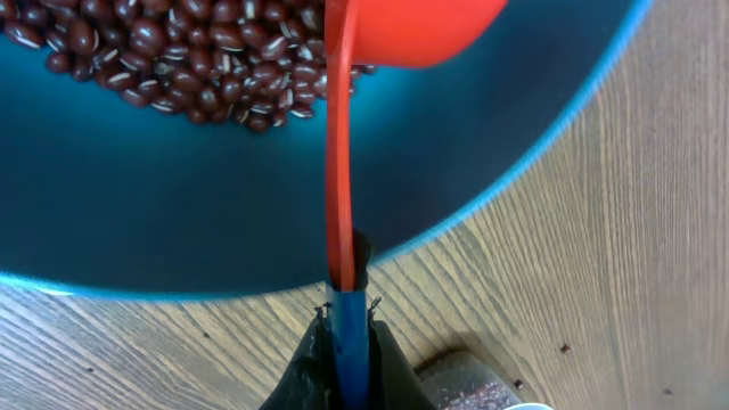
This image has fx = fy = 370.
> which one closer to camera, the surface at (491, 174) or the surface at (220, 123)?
The surface at (491, 174)
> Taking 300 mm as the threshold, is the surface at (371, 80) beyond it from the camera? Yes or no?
No
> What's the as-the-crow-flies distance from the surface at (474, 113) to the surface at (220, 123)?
75 mm
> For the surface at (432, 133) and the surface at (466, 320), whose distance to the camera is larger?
The surface at (466, 320)
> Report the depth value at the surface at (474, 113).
96 mm
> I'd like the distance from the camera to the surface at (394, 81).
117 mm
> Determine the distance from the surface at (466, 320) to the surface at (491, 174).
206 mm
